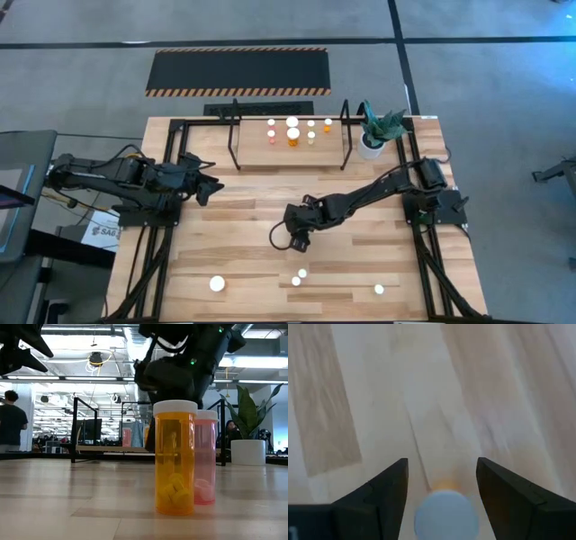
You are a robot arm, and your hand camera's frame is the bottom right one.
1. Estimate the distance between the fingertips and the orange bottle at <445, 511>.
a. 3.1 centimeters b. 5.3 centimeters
a
